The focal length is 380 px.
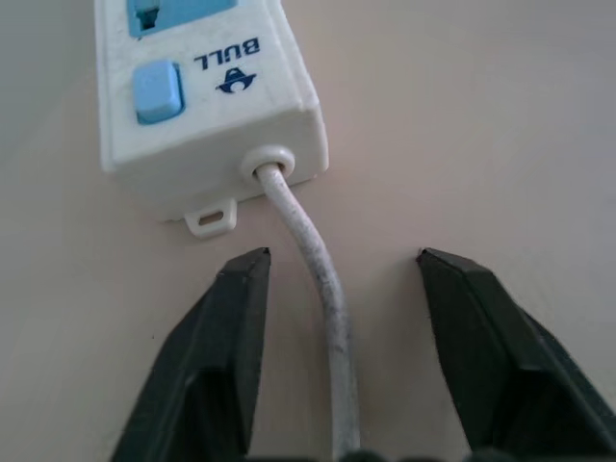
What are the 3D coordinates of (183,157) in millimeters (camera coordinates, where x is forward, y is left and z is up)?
(98, 32, 19)

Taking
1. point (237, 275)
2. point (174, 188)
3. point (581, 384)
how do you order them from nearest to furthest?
point (581, 384) < point (237, 275) < point (174, 188)

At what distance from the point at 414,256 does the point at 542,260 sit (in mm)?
35

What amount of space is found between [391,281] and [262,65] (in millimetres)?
68

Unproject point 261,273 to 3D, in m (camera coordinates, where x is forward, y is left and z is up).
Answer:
(0.101, 0.012, -0.011)

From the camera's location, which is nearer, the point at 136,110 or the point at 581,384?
the point at 581,384

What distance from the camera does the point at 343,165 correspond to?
0.125 meters

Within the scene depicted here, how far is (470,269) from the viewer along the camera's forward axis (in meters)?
0.081

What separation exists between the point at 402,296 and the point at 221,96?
71 mm

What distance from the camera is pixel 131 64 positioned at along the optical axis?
0.107 meters

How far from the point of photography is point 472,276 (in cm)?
7.8

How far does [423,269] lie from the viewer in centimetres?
10.3

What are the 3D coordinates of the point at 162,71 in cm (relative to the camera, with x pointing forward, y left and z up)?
(10.0, 3.9, 4.3)

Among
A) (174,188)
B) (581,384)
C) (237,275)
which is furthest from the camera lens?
(174,188)

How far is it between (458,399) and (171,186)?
0.291 feet

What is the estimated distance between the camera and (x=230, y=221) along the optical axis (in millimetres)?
118

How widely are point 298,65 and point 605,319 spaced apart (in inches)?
4.04

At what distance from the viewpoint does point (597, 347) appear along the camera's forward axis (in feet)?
0.302

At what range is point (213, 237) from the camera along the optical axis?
12.1 centimetres

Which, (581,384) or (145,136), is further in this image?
(145,136)

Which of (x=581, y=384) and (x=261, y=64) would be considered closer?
(x=581, y=384)

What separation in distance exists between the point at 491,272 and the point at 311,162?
0.058m

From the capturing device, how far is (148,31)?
4.38 inches
